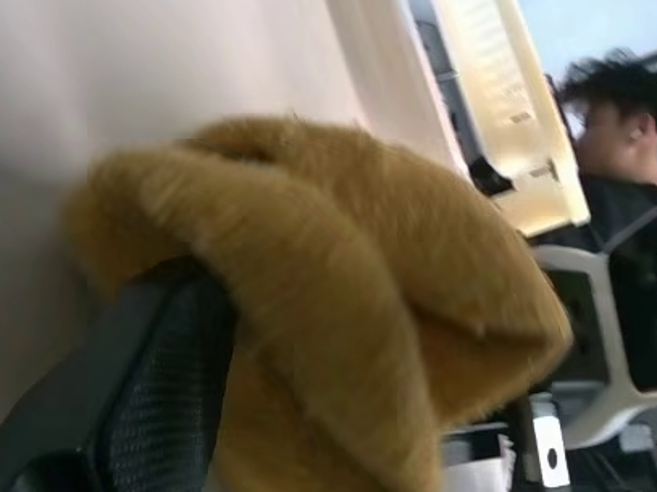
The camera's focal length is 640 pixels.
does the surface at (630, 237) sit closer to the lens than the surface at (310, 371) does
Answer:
no
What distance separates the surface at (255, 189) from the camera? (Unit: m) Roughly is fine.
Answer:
Estimated at 0.09 m.
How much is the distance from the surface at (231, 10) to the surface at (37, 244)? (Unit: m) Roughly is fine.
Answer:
Approximately 0.14 m.
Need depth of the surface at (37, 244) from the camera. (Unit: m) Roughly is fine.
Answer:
The surface at (37, 244) sits about 0.11 m away.
